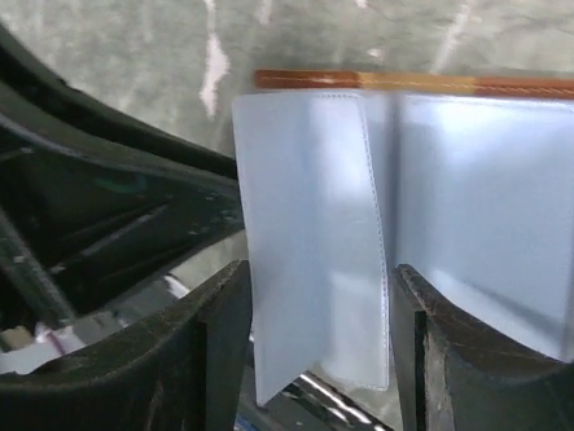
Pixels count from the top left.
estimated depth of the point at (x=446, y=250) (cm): 16.6
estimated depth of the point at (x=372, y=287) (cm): 15.6
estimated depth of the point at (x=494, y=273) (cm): 15.6
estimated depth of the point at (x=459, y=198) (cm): 15.8
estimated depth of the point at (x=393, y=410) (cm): 20.6
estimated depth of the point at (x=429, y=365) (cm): 8.4
